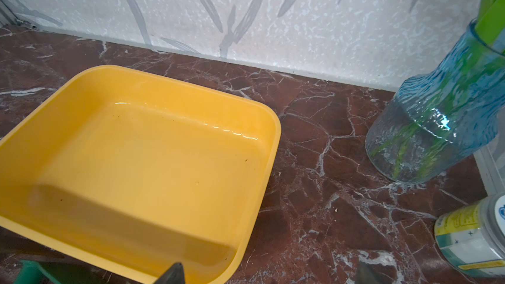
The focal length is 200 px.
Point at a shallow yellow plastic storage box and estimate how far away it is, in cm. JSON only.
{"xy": [132, 170], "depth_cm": 32.4}
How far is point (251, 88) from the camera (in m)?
0.429
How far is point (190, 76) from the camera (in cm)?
44.0
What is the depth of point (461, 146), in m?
0.242
